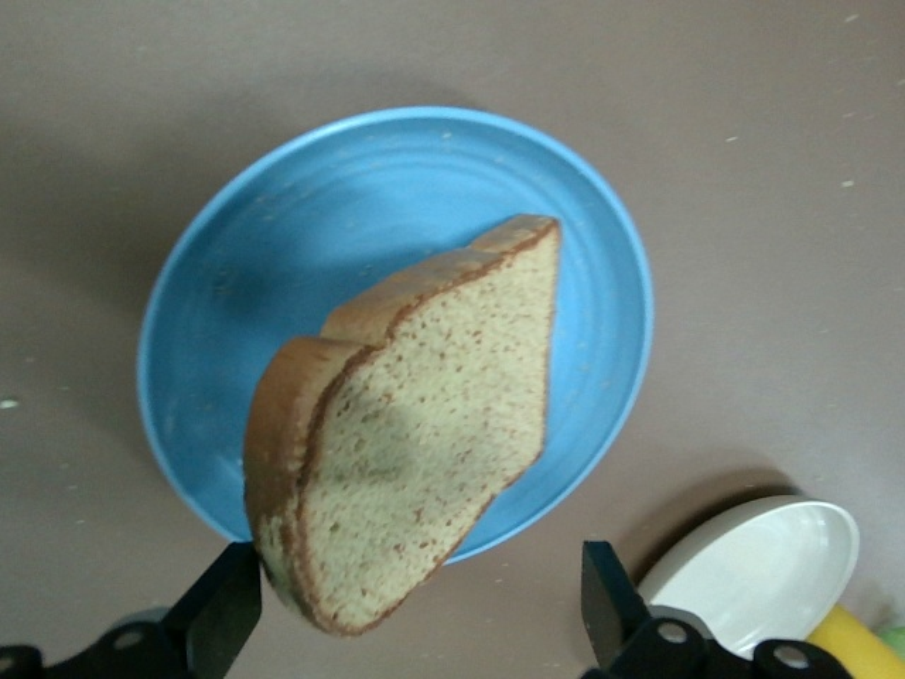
**From what you can see, is the bread slice narrow enough to fit between fingers opened to 9 cm? Yes or no?**
no

**For reaching the bread slice, does the plate at (375, 191) go up or down in the picture?**
down

